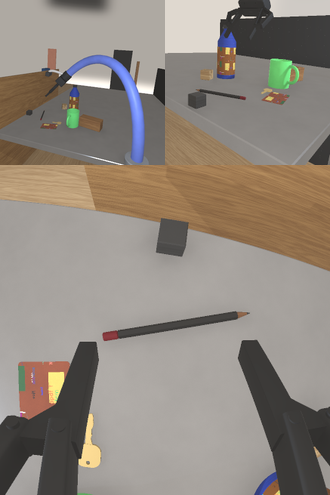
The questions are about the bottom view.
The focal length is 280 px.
How far is the key displaced sideways from the gripper fingers? Report lengths in inches. Tell me briefly. Answer: Looks like 2.5 in left.
How far is the key beyond where the jaws currently end, along the gripper axis? Report lengths in inches. Tell me briefly. Answer: Estimated 2.0 in.
In gripper-forward terms, how far away is the pencil from the tips? Report lengths in inches. Tell me briefly. Answer: About 5.0 in, forward only.
camera to the cube at (172, 237) distance pls
Report lengths in inches. Tell me briefly. Answer: About 10.1 in.
How distant is the card from the gripper fingertips? Report lengths in inches. Tell me briefly. Answer: About 7.3 in straight-line.
For the cube at (172, 237), what's the left/right correction for the gripper? Report lengths in inches. Tell me briefly. Answer: Around 0.6 in right.
lateral offset of the pencil from the gripper fingers? Report lengths in inches. Tell me briefly. Answer: For the pencil: 0.6 in right.
